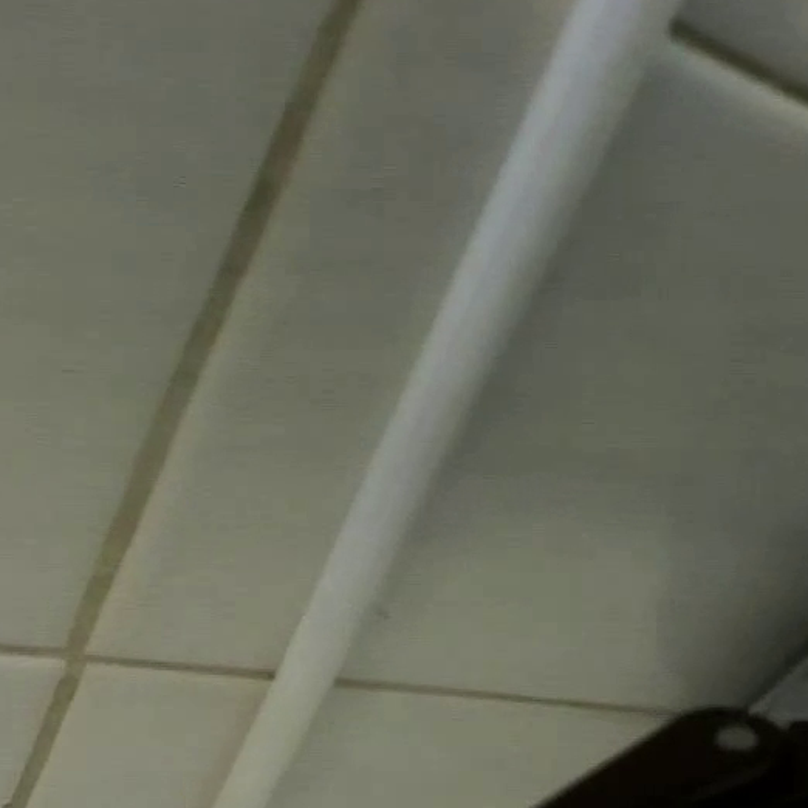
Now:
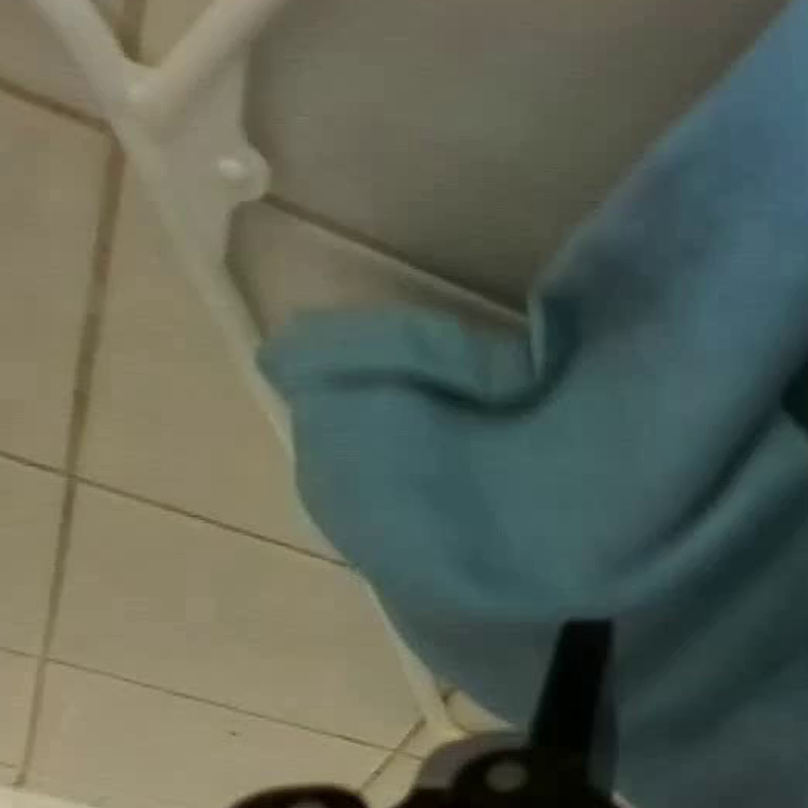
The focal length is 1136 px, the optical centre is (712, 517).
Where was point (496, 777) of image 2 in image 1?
on the gripper
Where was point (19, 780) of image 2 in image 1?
out of view
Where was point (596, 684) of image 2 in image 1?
on the gripper
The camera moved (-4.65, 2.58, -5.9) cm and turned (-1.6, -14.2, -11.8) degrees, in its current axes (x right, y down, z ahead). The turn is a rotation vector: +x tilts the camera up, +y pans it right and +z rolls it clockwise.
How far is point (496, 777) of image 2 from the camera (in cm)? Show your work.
Same point in image 1: it moves with the camera, so can't triangulate
Estimated depth ≈ 11.4 cm
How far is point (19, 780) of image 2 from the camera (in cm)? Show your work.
Same point in image 1: out of view, so can't triangulate
Estimated depth ≈ 44.5 cm
